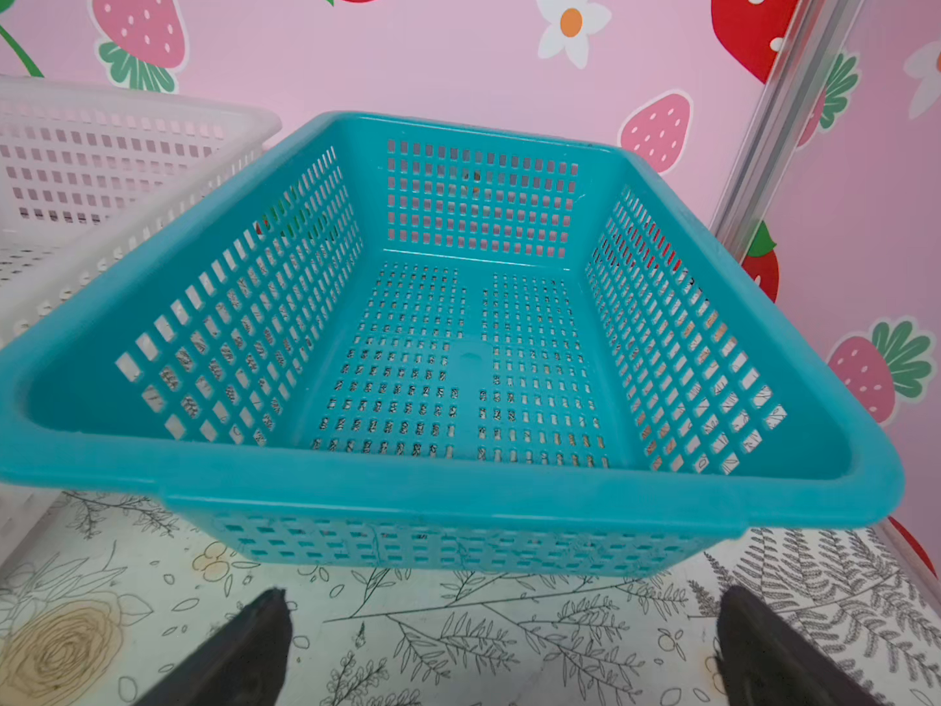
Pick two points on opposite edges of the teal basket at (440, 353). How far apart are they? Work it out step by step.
Physical size ≈ 26.1 cm
Opposite edges: (35, 325), (819, 359)
Size in pixels = √((819 - 35)² + (359 - 325)²) = 785 px
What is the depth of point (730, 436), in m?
0.187
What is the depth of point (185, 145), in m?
0.334
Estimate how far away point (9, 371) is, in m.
0.114
